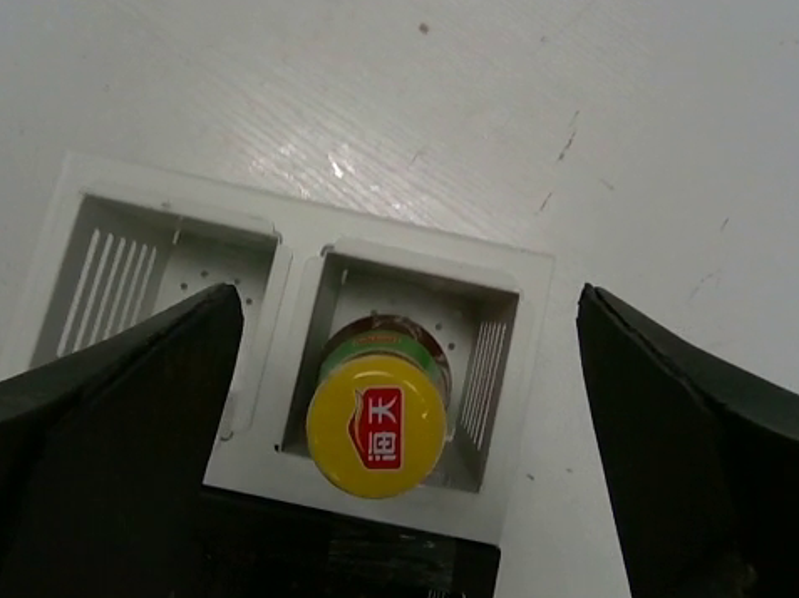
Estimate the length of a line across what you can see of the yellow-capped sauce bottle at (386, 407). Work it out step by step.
True span ~ 3.2 cm
Edges: (317, 389), (446, 424)
Span in the image = sqrt((446 - 317)**2 + (424 - 389)**2) = 134 px
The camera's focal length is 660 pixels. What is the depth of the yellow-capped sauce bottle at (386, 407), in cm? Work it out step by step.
Depth = focal length * true span / span in the image = 660 * 3.2 / 134 = 15.8 cm
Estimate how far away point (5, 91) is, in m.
0.37
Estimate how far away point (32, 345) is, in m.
0.23
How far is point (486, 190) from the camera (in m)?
0.38
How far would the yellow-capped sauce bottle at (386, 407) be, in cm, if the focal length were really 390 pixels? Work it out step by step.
Depth = focal length * true span / span in the image = 390 * 3.2 / 134 = 9.3 cm
